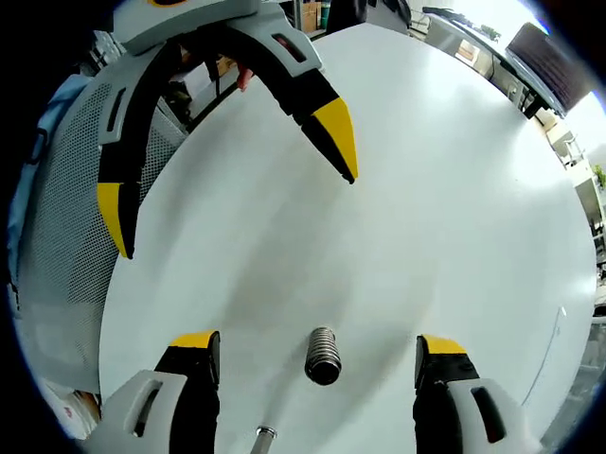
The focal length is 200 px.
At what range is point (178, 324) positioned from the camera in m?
0.129

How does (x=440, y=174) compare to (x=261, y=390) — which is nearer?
(x=261, y=390)

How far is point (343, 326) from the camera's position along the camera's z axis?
0.130 meters

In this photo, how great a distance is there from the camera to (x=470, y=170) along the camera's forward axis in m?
0.157

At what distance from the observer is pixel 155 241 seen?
0.476 ft

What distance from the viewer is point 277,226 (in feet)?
0.479

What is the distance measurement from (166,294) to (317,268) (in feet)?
0.432

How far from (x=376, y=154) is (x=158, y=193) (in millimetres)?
213

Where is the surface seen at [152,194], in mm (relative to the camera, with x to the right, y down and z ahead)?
(-164, -47, 156)

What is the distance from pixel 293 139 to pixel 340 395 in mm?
216

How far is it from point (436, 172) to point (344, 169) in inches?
4.39

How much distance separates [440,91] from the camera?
0.621 feet

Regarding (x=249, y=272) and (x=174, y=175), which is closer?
(x=249, y=272)

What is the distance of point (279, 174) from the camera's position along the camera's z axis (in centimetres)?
15.6

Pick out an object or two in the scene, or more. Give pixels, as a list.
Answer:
- sprung pin (323, 355)

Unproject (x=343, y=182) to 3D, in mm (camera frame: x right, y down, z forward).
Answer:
(25, -46, 153)

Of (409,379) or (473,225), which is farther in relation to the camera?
(473,225)

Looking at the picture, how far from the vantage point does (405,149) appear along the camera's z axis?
16.1 centimetres
